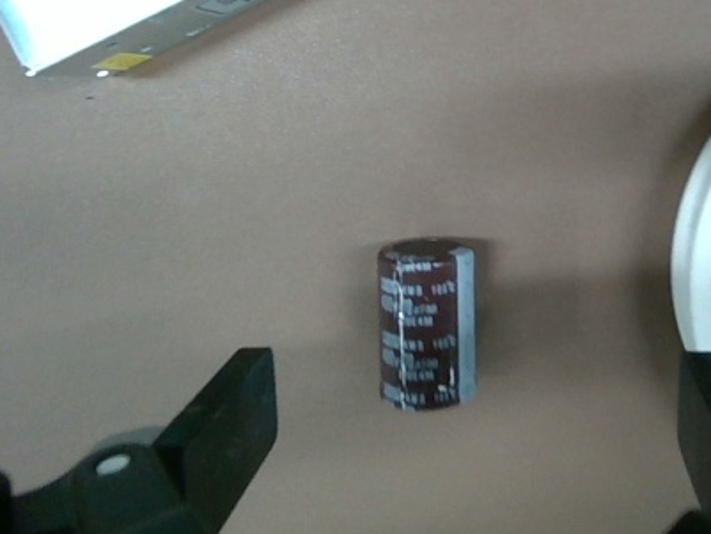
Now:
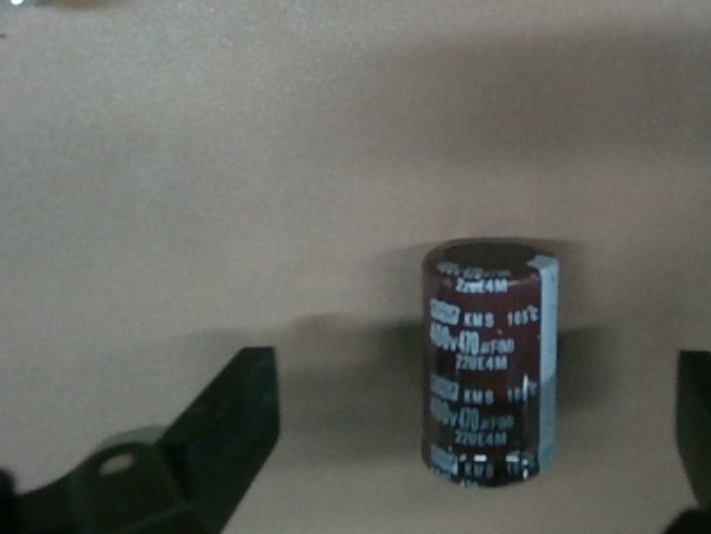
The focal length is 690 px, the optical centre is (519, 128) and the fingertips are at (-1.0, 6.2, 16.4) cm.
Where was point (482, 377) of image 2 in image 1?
[415, 331]
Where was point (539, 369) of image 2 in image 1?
[457, 326]
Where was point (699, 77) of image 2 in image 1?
[584, 115]
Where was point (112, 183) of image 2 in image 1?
[164, 200]
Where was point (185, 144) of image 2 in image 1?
[214, 171]
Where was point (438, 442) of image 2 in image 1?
[388, 380]
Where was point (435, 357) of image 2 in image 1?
[384, 319]
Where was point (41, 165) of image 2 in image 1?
[115, 187]
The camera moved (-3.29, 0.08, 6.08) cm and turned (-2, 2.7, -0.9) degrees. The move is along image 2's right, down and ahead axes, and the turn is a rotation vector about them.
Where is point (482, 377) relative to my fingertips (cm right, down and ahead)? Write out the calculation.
In image 1: (415, 331)
Lens distortion: small
With the camera's turn undone = (415, 331) rotated by (2, -2.7, 0.9) degrees = (380, 305)
Shift in x = 380 - 482 = -102 px
Pixels from centre = 380 - 519 = -139 px
Depth = (focal length × move right - pixels from centre × move ahead) / shift = (690 × (-3.29) - (-139) × 6.08) / (-102) = (-2270.1 - (-845.12)) / (-102) = -1424.98 / (-102) = 14.0 cm
Right of the camera = (x - centre x) × depth / focal length = (482 - 519) × 14.0 / 690 = -0.8 cm
Down from the camera = (y - centre y) × depth / focal length = (377 - 128) × 14.0 / 690 = 5.1 cm
Offset = (right, down, depth) - fingertips = (-0.8, 5.1, 14.0) - (-1.0, 6.2, 16.4) = (0.2, -1.1, -2.4) cm
Between the fingers? maybe
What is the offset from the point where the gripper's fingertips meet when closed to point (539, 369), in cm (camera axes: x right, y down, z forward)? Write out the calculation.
In image 1: (457, 326)
Lens distortion: small
With the camera's turn undone = (457, 326) rotated by (2, -2.7, 0.9) degrees = (422, 300)
Shift in x = 422 - 539 = -117 px
Pixels from centre = 422 - 519 = -97 px
Depth = (focal length × move right - pixels from centre × move ahead) / shift = (690 × (-3.29) - (-97) × 6.08) / (-117) = (-2270.1 - (-589.76)) / (-117) = -1680.34 / (-117) = 14.4 cm
Right of the camera = (x - centre x) × depth / focal length = (539 - 519) × 14.4 / 690 = 0.4 cm
Down from the camera = (y - centre y) × depth / focal length = (369 - 128) × 14.4 / 690 = 5.0 cm
Offset = (right, down, depth) - fingertips = (0.4, 5.0, 14.4) - (-1.0, 6.2, 16.4) = (1.4, -1.2, -2.0) cm
Between the fingers? maybe
